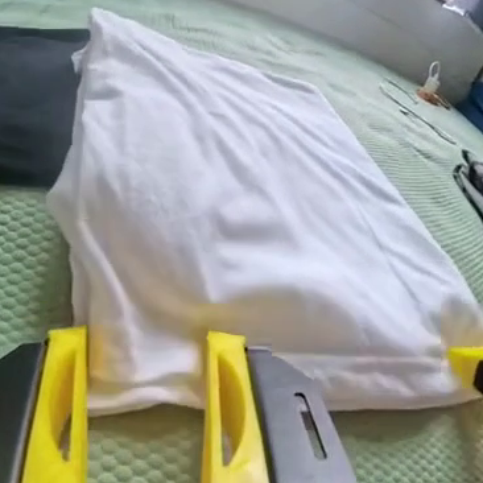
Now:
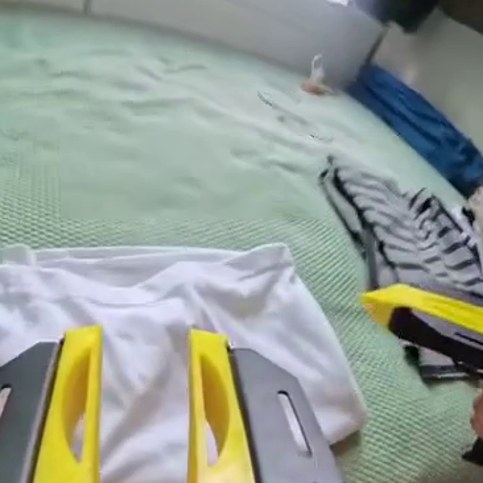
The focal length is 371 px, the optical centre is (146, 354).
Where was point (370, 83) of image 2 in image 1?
[480, 102]
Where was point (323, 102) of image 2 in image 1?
[438, 111]
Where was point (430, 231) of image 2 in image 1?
out of view
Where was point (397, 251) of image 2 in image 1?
out of view
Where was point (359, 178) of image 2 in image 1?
out of view
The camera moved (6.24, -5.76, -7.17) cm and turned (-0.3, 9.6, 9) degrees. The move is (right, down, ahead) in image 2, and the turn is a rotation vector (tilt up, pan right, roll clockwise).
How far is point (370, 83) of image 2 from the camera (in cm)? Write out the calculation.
In image 1: (480, 102)
Lens distortion: too large to triangulate
Depth by eye ≈ 132.1 cm
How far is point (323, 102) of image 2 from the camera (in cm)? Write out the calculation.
In image 1: (438, 111)
Lens distortion: too large to triangulate
Depth by eye ≈ 110.6 cm
